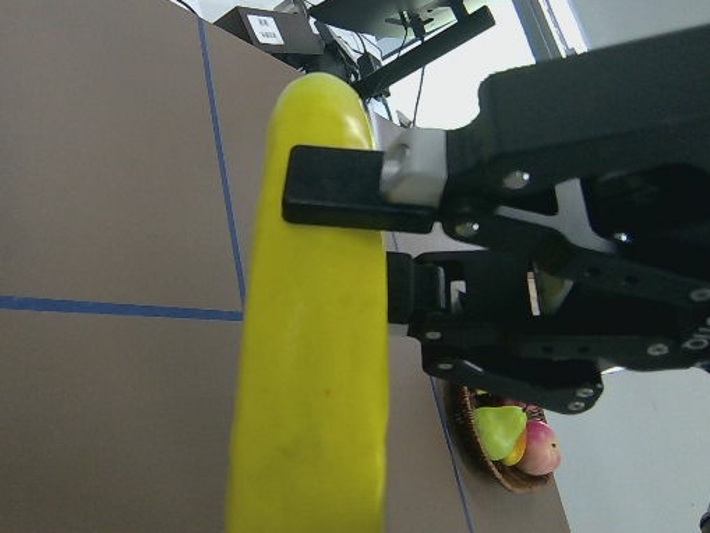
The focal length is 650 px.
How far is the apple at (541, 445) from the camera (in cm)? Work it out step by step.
True size ≈ 7.8 cm
Opposite edges: (535, 474), (547, 425)
Apparent size = √((547 − 535)² + (474 − 425)²) = 50 px
Distance from the camera = focal length × true size / apparent size = 650 × 7.8 / 50 = 101.4 cm
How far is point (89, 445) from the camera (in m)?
0.499
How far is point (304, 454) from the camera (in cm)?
17.1
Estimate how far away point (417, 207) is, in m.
0.181
